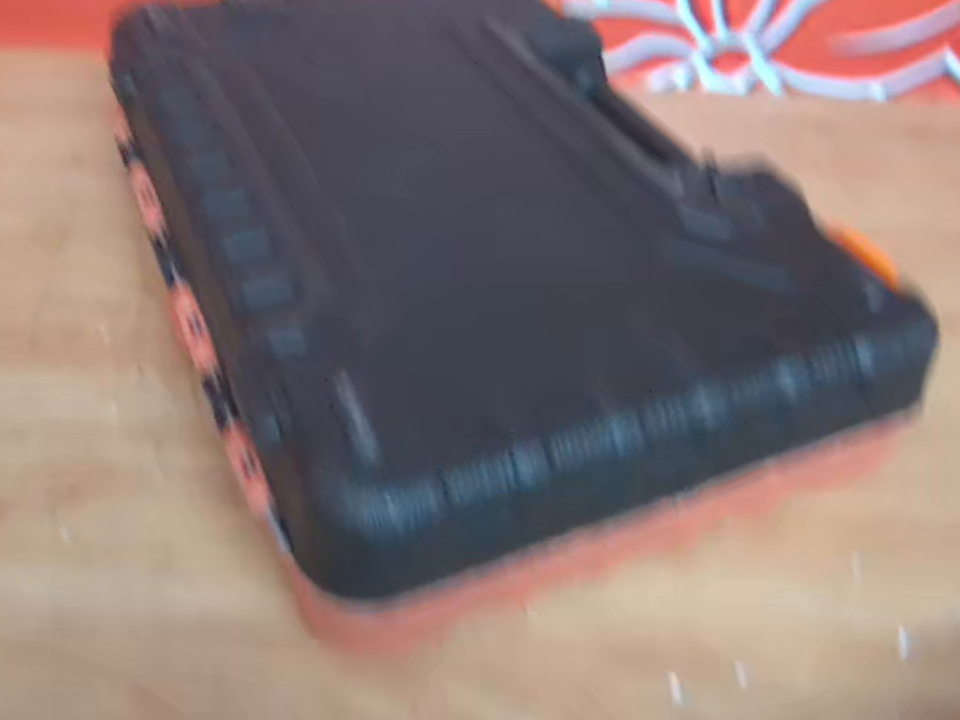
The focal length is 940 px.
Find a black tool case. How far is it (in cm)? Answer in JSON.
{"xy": [489, 291], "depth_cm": 25.3}
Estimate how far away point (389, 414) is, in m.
0.217
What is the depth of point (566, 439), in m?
0.218
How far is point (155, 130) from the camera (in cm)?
31.2
